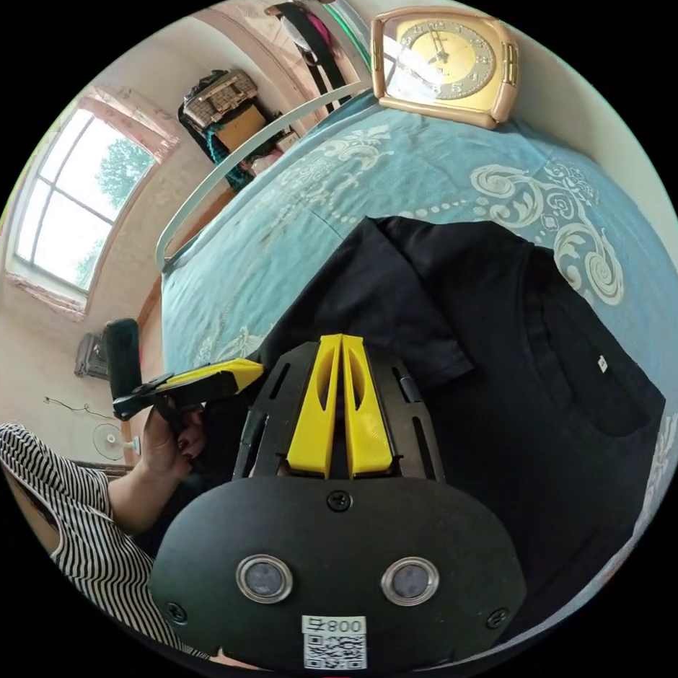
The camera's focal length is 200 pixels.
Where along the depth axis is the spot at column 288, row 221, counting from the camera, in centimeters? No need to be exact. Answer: 35 cm
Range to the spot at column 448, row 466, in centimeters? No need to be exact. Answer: 14 cm
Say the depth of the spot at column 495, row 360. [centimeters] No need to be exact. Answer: 15 cm
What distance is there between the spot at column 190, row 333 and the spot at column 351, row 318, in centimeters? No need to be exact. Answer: 39 cm
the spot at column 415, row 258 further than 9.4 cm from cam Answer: yes
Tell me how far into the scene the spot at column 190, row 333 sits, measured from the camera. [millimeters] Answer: 391 mm
